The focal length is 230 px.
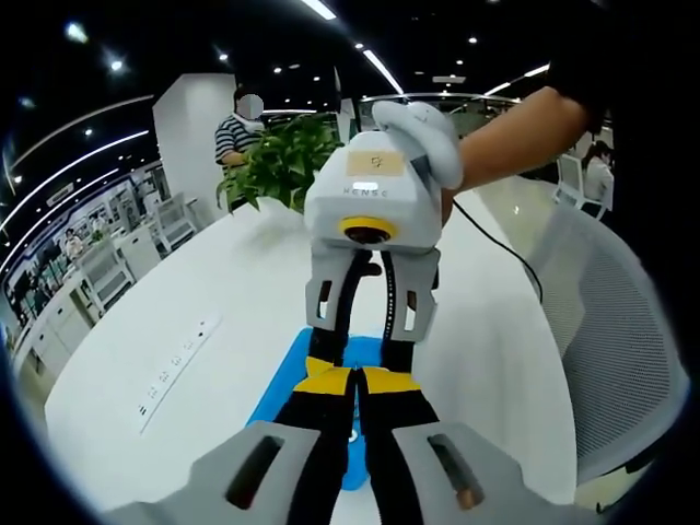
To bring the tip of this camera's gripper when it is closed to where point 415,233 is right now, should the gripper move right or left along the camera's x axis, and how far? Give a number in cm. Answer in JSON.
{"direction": "right", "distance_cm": 2.5}

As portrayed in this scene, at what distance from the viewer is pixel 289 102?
13.271ft

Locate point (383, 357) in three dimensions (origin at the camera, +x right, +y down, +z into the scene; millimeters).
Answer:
(19, 62, 145)

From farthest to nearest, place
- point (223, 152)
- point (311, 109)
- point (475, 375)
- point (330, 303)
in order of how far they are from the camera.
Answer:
point (311, 109) → point (223, 152) → point (475, 375) → point (330, 303)

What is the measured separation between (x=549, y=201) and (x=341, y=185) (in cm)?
425.2

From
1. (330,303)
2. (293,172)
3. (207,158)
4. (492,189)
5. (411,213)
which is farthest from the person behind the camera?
(492,189)

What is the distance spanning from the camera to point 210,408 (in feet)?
0.73

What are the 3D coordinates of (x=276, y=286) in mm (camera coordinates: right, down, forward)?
(-163, 46, 458)

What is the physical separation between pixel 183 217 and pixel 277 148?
95.24 inches

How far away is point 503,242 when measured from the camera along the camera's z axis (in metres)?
0.47

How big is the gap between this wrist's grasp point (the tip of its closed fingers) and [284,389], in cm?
16.0

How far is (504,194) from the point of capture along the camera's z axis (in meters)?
3.10

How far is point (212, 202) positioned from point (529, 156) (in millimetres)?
3150

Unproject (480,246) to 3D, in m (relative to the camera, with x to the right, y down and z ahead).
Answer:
(0.286, -0.039, 0.472)

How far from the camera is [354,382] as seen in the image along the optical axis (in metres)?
0.11

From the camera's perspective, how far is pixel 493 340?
26.6 centimetres

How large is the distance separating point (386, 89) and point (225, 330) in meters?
5.76

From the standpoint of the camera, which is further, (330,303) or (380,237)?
(330,303)

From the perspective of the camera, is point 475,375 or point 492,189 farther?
point 492,189

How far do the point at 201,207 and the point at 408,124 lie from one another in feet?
10.18

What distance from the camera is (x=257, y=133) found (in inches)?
49.69

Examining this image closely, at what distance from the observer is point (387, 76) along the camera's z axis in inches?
148.87

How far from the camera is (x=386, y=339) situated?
14.5 centimetres

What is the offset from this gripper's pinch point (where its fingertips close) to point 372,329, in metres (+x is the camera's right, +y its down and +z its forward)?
(0.022, 0.038, 0.212)

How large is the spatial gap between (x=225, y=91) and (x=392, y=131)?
149.29 inches

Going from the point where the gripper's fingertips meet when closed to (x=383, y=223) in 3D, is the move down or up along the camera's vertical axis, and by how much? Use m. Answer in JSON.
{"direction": "up", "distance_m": 0.076}

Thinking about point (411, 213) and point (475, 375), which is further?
point (475, 375)
